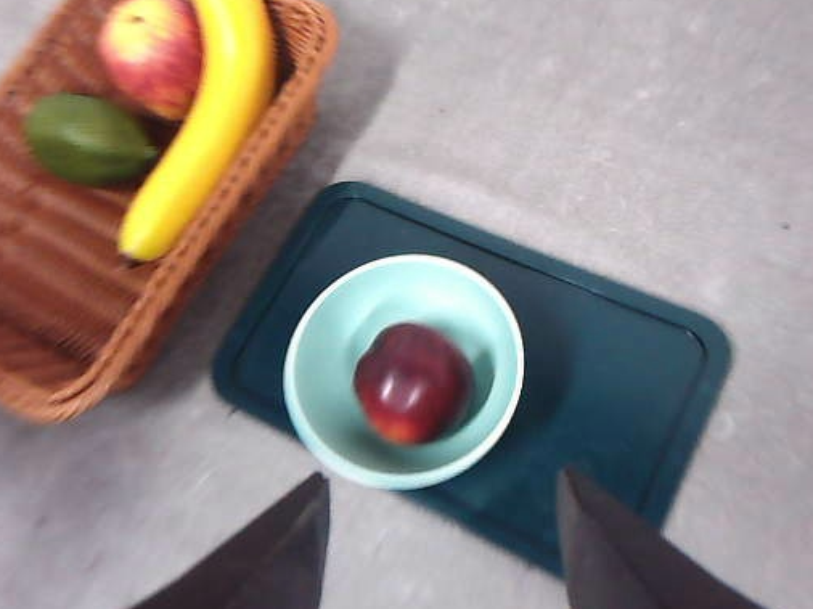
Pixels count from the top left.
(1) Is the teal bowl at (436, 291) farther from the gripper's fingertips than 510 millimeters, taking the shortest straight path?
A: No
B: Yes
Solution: A
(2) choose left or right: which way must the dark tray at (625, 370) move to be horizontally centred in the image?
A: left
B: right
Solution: A
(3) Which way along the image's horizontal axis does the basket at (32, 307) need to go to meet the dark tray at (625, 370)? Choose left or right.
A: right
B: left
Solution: A
